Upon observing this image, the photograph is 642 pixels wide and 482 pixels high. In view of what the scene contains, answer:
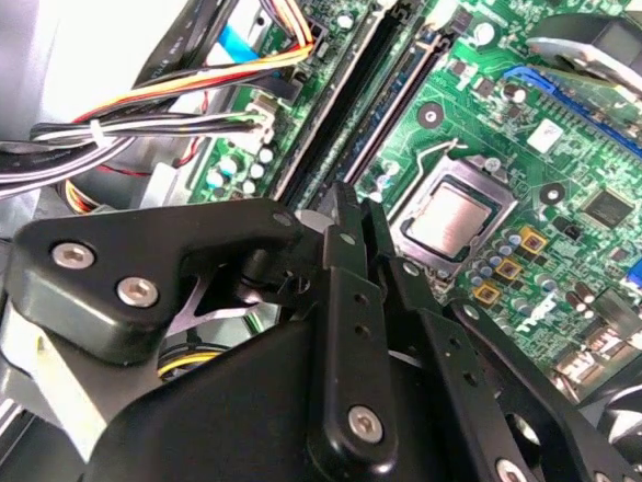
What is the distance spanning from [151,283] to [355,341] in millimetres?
38

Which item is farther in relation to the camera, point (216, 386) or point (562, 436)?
point (562, 436)

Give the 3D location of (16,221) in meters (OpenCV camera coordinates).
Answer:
(-0.127, -0.008, 0.178)

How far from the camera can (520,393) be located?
10.3 cm

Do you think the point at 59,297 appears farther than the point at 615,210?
No

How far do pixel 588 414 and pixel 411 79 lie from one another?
0.588ft

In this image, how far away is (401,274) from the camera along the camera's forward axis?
0.127 metres

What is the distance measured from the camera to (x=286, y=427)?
67 mm

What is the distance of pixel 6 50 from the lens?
0.203 m

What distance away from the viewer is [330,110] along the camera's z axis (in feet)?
0.626

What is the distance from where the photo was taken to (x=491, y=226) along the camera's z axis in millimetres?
217

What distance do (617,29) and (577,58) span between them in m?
0.016

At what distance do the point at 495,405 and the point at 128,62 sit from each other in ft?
0.681

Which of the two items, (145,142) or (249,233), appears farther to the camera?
(145,142)

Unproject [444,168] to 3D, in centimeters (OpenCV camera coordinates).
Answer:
(5.8, -3.4, 20.4)

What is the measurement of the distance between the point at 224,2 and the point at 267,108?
0.048 m

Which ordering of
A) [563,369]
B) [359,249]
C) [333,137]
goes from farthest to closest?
[563,369]
[333,137]
[359,249]

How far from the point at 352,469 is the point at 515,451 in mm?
33

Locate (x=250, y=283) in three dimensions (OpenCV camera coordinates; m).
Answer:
(-0.018, 0.011, 0.111)

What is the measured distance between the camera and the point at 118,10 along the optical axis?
0.194 m

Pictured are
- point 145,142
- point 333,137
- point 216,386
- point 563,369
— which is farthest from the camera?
point 563,369

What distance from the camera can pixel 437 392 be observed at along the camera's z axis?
0.276 feet

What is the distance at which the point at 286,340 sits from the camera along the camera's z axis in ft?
0.276
